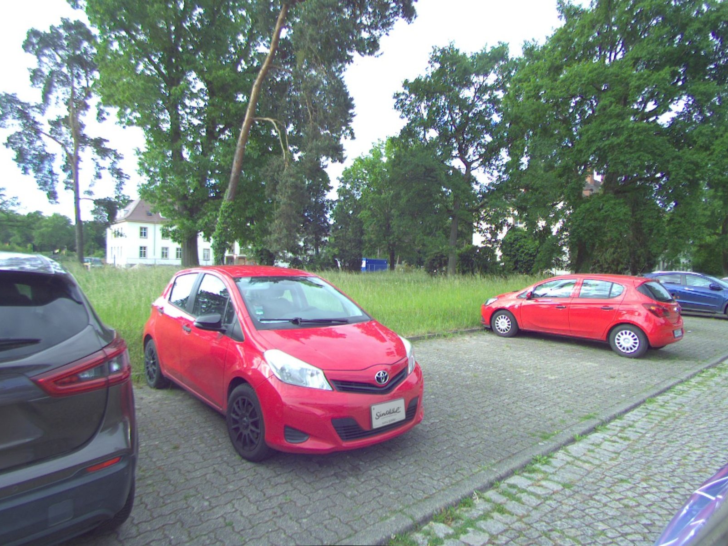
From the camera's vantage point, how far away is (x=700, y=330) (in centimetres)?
1211

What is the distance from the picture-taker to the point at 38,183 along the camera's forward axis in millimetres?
37713

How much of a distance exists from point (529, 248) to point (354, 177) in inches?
916

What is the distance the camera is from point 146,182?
91.1 ft

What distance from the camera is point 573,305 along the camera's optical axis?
9.38 meters

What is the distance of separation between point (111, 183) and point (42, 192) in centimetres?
555

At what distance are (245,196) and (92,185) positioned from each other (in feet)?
67.1

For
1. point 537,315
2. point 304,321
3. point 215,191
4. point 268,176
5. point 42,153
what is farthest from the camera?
point 42,153

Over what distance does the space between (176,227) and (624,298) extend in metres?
24.4

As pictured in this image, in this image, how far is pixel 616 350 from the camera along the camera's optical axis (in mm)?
9027

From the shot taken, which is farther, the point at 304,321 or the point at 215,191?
the point at 215,191

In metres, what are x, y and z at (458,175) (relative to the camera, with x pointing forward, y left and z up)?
(35.01, -7.25, 7.20)

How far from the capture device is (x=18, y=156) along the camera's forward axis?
36520 millimetres

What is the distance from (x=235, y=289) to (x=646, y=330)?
300 inches

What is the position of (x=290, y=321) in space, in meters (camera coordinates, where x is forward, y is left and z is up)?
(3.99, 0.65, -0.41)

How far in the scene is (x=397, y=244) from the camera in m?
57.0

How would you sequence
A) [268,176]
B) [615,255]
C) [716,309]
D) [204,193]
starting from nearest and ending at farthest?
1. [716,309]
2. [268,176]
3. [204,193]
4. [615,255]

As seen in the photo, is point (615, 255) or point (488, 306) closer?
point (488, 306)

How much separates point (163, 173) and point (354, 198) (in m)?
30.6

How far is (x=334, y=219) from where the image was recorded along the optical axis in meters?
57.3

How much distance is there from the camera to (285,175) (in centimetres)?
2386

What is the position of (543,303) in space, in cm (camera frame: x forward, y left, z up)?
(971, -380, -62)

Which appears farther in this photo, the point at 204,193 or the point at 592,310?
the point at 204,193
